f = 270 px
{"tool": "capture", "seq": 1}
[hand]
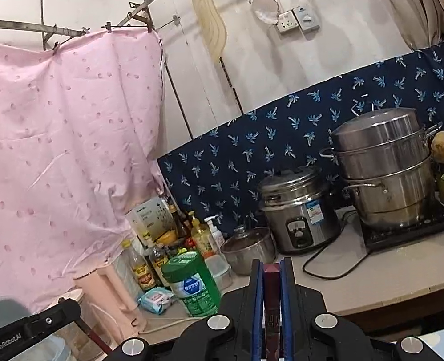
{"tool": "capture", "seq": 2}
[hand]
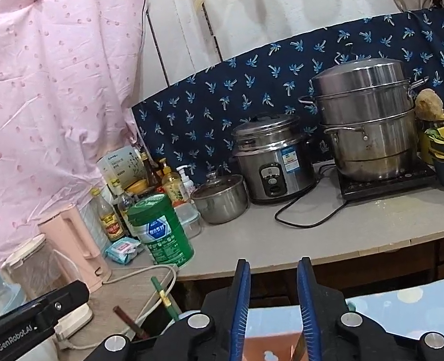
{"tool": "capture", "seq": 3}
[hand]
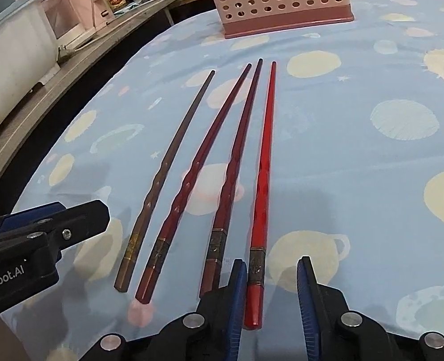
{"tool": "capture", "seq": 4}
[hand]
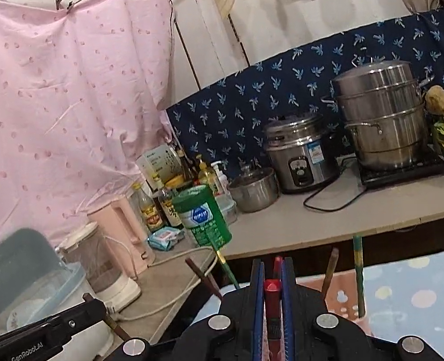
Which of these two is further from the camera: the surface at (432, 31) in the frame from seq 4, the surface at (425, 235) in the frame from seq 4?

The surface at (432, 31) in the frame from seq 4.

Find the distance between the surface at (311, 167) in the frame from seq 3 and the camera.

Close to 16.1 cm.

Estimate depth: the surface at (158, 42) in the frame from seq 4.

Its depth is about 125.6 cm.

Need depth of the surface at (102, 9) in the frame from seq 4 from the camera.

Approximately 100.8 cm.

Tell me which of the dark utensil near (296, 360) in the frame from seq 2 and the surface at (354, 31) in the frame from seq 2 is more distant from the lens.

The surface at (354, 31) in the frame from seq 2 lies farther out.

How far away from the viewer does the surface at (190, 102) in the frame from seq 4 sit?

Its depth is about 132.8 cm.

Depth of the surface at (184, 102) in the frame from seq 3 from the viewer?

Roughly 27.5 cm.

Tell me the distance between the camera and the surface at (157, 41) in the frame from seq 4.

124.7 cm or so.

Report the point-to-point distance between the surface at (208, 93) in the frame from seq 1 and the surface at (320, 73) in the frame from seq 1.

53.0 cm

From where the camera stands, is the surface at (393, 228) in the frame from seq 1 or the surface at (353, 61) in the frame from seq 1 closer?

the surface at (393, 228) in the frame from seq 1

